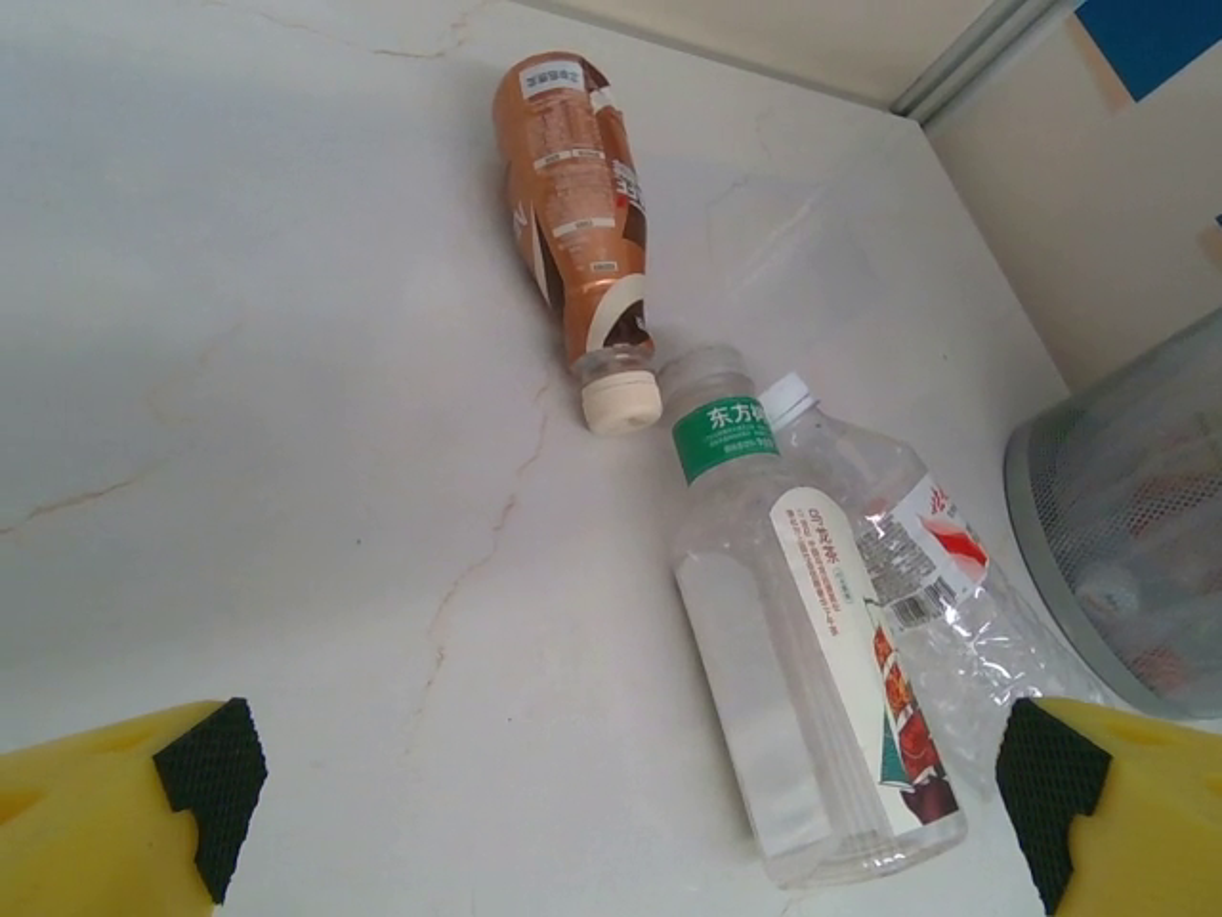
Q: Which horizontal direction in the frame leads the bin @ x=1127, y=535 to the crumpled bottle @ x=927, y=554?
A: Left
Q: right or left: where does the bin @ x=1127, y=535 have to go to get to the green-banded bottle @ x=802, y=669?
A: Left
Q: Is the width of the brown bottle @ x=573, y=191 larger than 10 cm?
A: Nope
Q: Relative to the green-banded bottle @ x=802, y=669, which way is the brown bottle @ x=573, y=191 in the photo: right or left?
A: Left
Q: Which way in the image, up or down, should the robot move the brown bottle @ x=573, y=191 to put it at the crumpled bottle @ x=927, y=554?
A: Down
